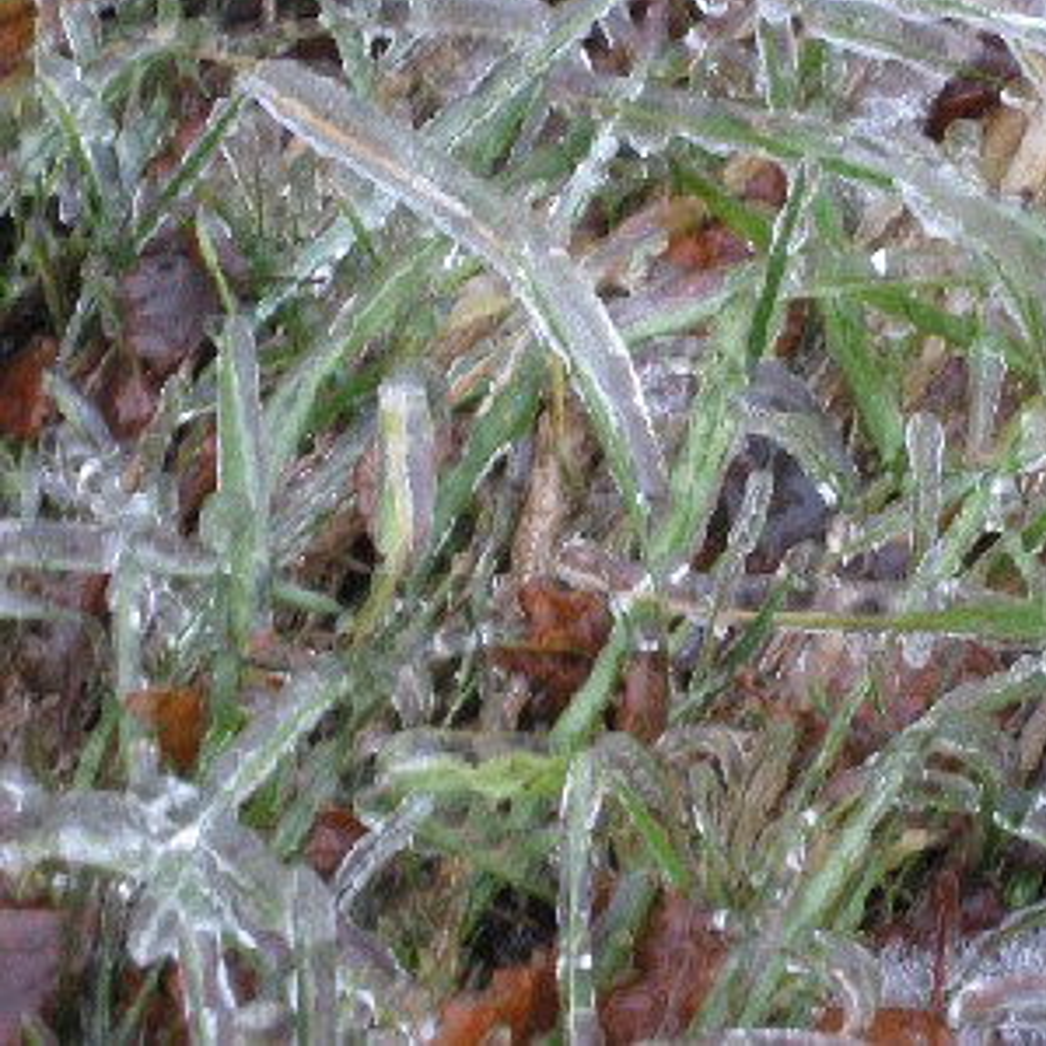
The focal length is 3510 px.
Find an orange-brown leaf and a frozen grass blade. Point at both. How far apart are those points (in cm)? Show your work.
Orange-brown leaf: pixel (554, 641), depth ≈ 46.9 cm
Frozen grass blade: pixel (890, 176), depth ≈ 48.7 cm
Offset across the image ≈ 7.8 cm
Depth offset = 48.7 - 46.9 = 1.8 cm
Straight-line distance = √(offset across the image² + depth offset²) = √(7.8² + 1.8²) = 8.0 cm
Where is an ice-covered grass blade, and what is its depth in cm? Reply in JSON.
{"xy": [498, 250], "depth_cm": 46.5}
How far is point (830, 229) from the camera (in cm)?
49.5
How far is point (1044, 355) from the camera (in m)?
0.48
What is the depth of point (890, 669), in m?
0.46
